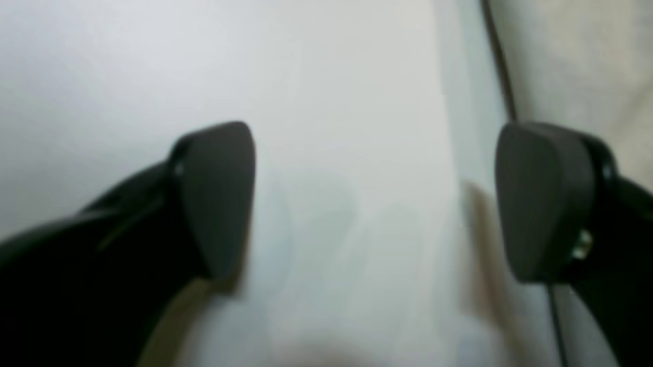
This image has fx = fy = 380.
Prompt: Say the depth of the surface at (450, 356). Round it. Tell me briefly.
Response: Approximately 5 in.

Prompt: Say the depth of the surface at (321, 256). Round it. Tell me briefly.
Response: Approximately 5 in.

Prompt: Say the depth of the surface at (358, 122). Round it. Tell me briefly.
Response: Approximately 5 in.

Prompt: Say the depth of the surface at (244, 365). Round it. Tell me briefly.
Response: Approximately 5 in.

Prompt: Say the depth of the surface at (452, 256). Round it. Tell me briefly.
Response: Approximately 5 in.

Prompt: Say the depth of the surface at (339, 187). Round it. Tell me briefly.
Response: Approximately 5 in.

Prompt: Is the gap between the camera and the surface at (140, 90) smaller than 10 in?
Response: Yep

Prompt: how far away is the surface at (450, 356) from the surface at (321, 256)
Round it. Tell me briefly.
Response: Estimated: 2 in.

